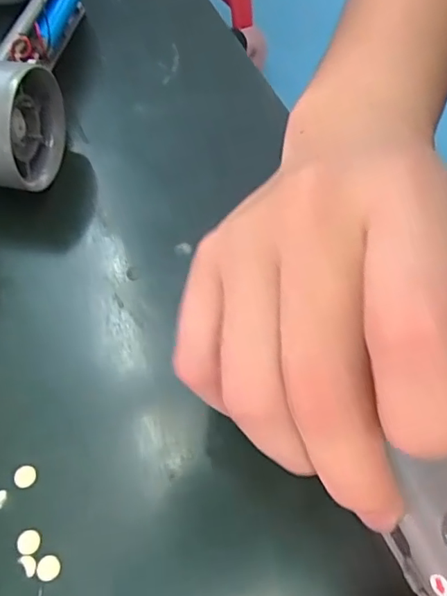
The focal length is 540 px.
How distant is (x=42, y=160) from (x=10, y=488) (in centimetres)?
15.3

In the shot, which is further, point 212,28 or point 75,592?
point 212,28

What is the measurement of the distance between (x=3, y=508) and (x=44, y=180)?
0.484ft

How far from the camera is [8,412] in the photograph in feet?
0.73

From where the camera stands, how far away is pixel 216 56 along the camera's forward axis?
0.31m

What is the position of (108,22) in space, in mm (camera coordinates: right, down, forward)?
(-71, -170, 329)

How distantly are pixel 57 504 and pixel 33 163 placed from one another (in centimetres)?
16.0

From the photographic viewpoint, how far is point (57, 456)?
215 mm

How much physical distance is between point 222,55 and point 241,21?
4.130 feet

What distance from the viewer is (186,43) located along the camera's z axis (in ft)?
1.05

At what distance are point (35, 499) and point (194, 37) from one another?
26.6 centimetres

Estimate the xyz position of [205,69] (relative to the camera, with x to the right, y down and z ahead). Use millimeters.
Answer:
(-10, -134, 312)

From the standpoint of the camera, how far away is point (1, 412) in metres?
0.22

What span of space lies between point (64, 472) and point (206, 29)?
10.33 inches

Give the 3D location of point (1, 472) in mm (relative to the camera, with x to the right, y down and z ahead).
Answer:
(-86, 67, 212)

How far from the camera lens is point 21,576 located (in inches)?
7.72

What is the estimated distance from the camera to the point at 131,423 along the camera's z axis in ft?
0.73

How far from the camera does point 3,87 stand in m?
0.24

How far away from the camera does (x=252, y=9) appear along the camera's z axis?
1.40m
